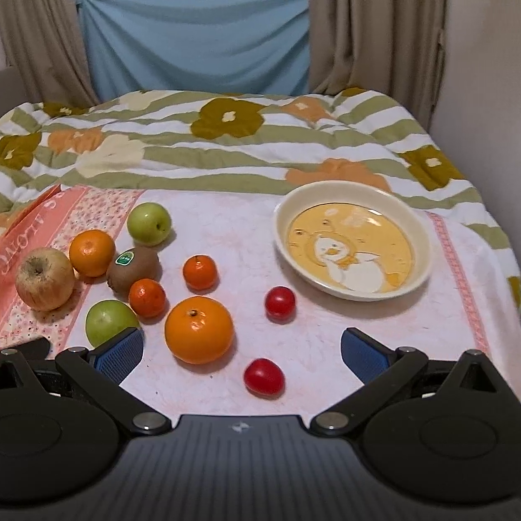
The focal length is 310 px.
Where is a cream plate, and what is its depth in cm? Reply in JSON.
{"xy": [361, 245], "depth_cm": 37.0}
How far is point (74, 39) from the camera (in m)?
1.121
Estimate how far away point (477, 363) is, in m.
0.069
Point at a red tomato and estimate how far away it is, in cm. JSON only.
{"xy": [263, 377], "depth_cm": 24.7}
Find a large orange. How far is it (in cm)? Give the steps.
Position in the image: (198, 324)
Opposite edges: (165, 336), (232, 323)
Apparent span = sqrt((232 - 165)**2 + (336 - 323)**2) = 68 px
True span ~ 6.1 cm
Distance = focal length * true span / apparent span = 310 * 6.1 / 68 = 27.8 cm
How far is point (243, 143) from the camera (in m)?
0.915
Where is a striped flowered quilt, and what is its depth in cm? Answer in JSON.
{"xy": [184, 140], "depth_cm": 96.0}
